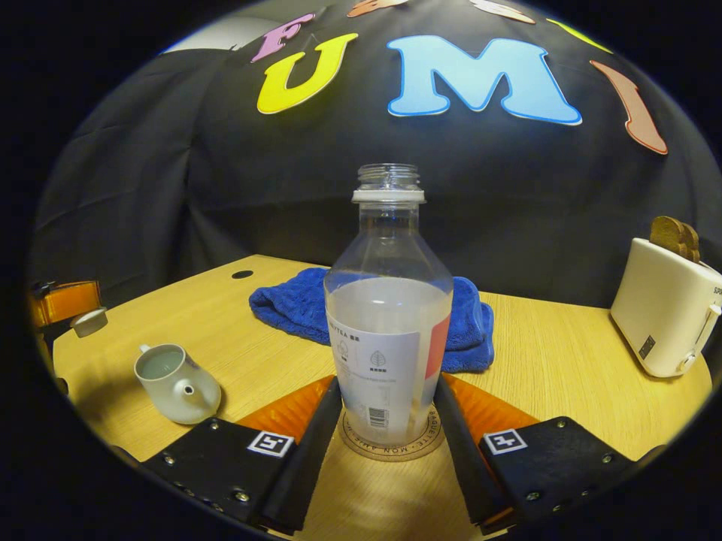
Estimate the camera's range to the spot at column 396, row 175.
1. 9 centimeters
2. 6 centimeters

1. 9 centimeters

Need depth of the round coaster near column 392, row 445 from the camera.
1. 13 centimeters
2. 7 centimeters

1. 13 centimeters

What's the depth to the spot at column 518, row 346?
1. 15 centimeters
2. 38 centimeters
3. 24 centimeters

3. 24 centimeters

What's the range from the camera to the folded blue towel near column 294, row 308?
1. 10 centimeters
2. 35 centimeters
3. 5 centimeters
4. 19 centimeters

2. 35 centimeters

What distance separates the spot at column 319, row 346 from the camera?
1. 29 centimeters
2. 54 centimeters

1. 29 centimeters

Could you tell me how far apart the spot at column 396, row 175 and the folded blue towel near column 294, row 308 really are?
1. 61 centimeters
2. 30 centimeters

2. 30 centimeters

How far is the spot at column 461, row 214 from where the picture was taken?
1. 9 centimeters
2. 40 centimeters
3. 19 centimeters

2. 40 centimeters

